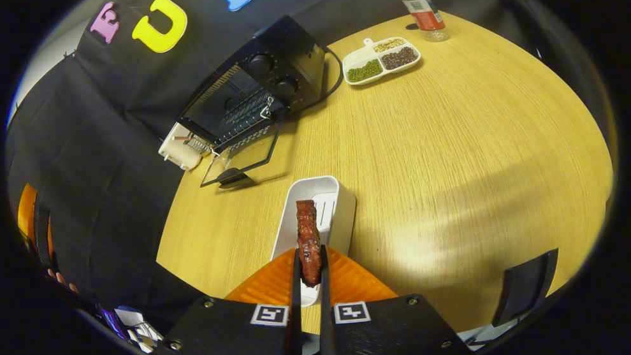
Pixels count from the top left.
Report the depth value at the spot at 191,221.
49.7 cm

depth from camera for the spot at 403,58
28.4 cm

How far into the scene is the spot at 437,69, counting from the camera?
24.9 cm

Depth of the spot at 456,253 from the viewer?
14.2 cm

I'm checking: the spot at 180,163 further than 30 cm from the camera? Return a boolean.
True

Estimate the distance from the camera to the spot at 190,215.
52.3 cm

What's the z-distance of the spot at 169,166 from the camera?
99.7 cm

